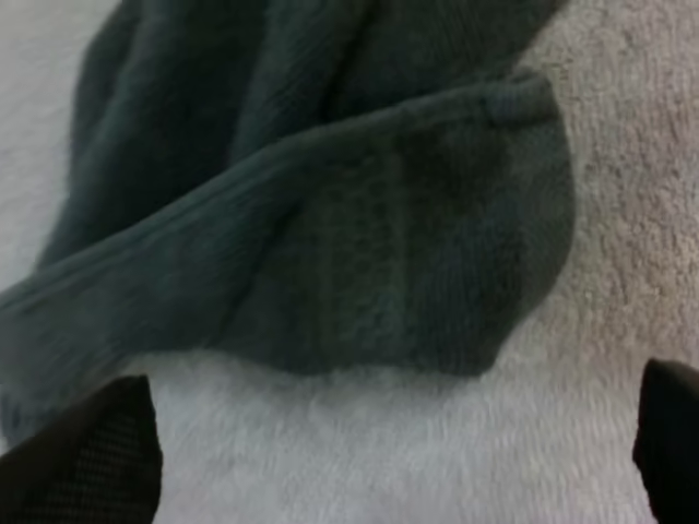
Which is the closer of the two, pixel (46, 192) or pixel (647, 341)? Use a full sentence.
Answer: Of the two, pixel (46, 192) and pixel (647, 341), the one nearest the camera is pixel (647, 341).
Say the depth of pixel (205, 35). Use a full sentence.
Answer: The camera's distance to pixel (205, 35) comes out to 186 millimetres.
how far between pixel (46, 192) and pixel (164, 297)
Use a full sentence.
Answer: Measured point to point, pixel (46, 192) and pixel (164, 297) are 113 millimetres apart.
